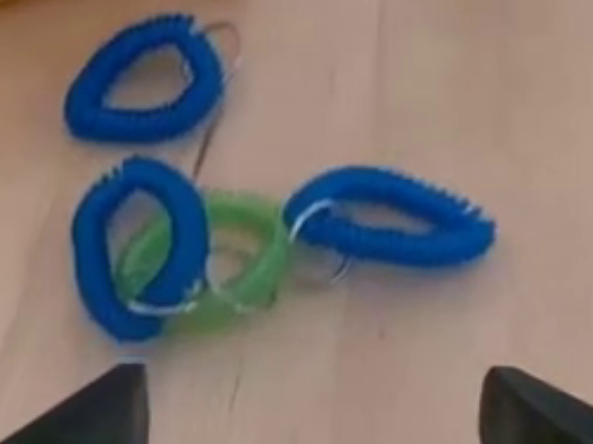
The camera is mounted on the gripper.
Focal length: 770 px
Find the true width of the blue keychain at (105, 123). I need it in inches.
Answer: 2.1 in
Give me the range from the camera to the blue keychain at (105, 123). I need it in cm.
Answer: 24.5 cm
